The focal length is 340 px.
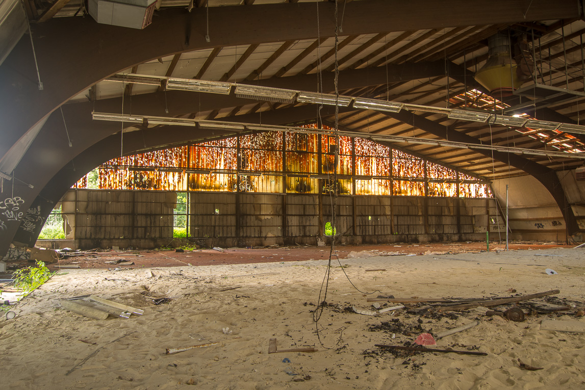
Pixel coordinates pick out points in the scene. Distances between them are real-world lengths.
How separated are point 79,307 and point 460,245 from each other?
21043mm

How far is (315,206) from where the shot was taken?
2161 cm

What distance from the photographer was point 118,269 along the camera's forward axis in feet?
33.9

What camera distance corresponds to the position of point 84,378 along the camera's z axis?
11.0 feet

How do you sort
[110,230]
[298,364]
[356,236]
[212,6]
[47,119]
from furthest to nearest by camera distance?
[356,236]
[110,230]
[47,119]
[212,6]
[298,364]

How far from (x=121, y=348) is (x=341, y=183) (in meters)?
18.6

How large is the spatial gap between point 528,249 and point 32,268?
65.8 feet

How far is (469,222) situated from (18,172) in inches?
1024

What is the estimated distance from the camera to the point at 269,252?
1703 cm

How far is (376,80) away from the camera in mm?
13078

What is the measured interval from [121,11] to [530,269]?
10679 millimetres

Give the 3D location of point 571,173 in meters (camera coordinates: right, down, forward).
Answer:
(17.06, -1.34, 20.97)

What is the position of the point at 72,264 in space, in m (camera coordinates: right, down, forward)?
(-7.56, 2.38, 11.80)

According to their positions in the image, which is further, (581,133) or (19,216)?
(581,133)

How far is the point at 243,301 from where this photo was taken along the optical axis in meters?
6.17

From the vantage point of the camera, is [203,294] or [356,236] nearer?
[203,294]

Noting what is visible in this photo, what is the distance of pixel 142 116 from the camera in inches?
389

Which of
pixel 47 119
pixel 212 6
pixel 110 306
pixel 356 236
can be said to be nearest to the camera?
pixel 110 306

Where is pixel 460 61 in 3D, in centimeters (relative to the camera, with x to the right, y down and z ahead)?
(682, -542, 1393)

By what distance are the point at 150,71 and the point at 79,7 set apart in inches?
141

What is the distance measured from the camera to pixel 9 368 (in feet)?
11.6

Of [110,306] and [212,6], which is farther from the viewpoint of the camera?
[212,6]

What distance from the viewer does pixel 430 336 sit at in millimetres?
4168
